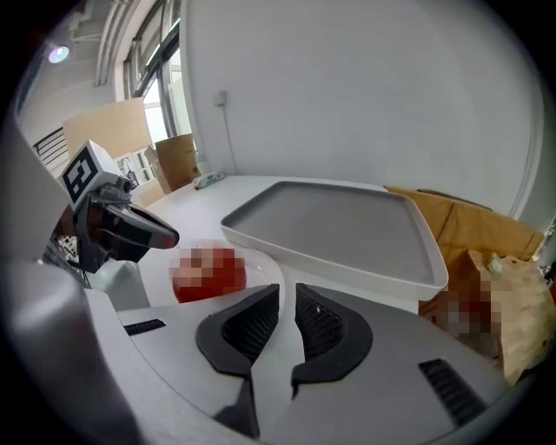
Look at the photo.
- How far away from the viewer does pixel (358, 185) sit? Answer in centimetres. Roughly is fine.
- About 42 cm.
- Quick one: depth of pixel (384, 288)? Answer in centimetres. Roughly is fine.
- Depth: 13 cm.
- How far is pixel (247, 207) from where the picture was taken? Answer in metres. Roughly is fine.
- 0.31 m from the camera.
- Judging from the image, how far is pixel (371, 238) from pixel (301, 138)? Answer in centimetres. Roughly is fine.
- Roughly 59 cm in a straight line.
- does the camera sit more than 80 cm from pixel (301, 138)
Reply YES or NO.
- NO
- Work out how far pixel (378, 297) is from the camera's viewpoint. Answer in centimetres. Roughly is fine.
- Approximately 13 cm.
